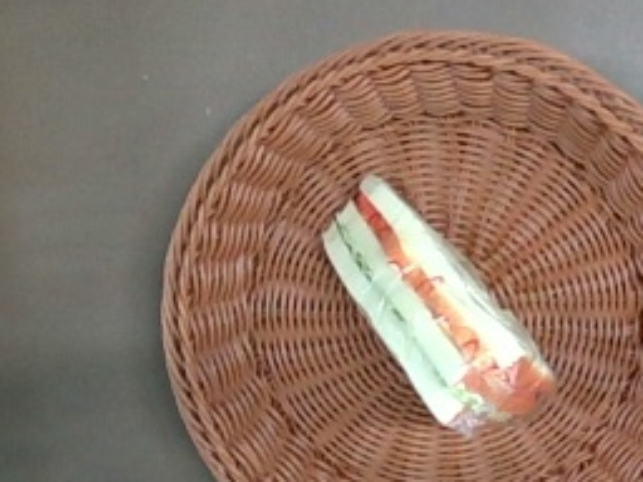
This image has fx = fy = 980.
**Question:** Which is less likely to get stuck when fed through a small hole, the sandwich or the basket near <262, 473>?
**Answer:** the sandwich

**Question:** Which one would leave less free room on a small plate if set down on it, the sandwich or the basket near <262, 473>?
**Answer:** the basket

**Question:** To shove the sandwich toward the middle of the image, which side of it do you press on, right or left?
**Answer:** right

